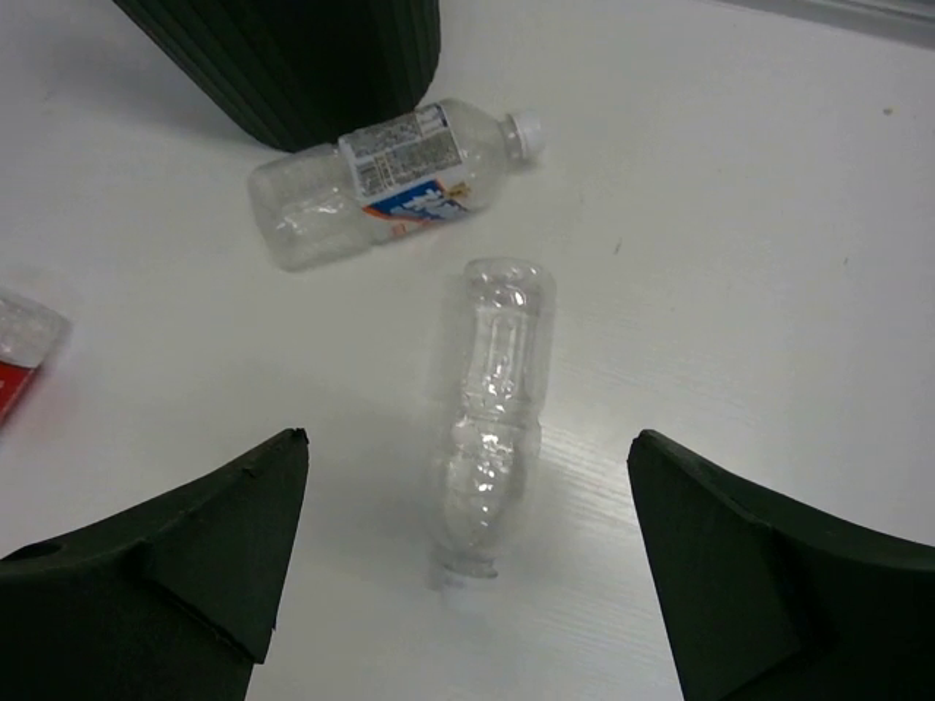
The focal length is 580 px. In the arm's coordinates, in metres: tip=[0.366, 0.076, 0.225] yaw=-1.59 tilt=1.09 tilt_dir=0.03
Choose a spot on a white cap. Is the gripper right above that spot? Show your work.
White cap: pixel (528, 120)
Going straight down, the gripper lands at: (504, 471)
Offset right in the image: about 0.021 m
Offset up in the image: about 0.226 m
Image right, in the arm's axes = (cos(yaw), sin(yaw)) = (cos(-1.59), sin(-1.59)) = (-0.019, -1.000)
Image up, in the arm's axes = (-sin(yaw), cos(yaw)) = (1.000, -0.019)
Move = offset right * image right + offset up * image up = 0.021 * (-0.019, -1.000) + 0.226 * (1.000, -0.019) = (0.226, -0.025) m
New position = tip + move = (0.366, 0.076) + (0.226, -0.025) = (0.592, 0.051) m
Length of the move = sqrt(0.226^2 + (-0.025)^2) = 0.227 m
Lined up (within 0.02 m)? 0.227 >= 0.02, so no
